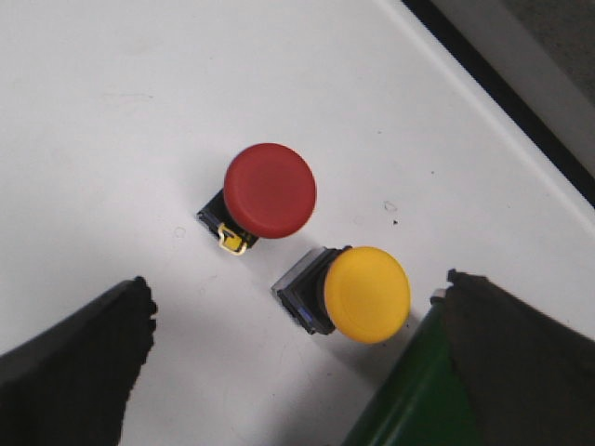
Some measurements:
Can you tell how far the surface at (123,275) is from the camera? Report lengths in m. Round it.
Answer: Looks like 0.23 meters.
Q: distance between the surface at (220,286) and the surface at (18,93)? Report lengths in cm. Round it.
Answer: Somewhere around 14 centimeters.
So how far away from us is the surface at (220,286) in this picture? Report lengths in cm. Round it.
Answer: 24 centimeters, roughly.
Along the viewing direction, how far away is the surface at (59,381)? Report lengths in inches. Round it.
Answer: It's about 3 inches away.
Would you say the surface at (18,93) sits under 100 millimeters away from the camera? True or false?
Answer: false
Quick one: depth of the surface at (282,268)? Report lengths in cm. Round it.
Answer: 26 centimeters.
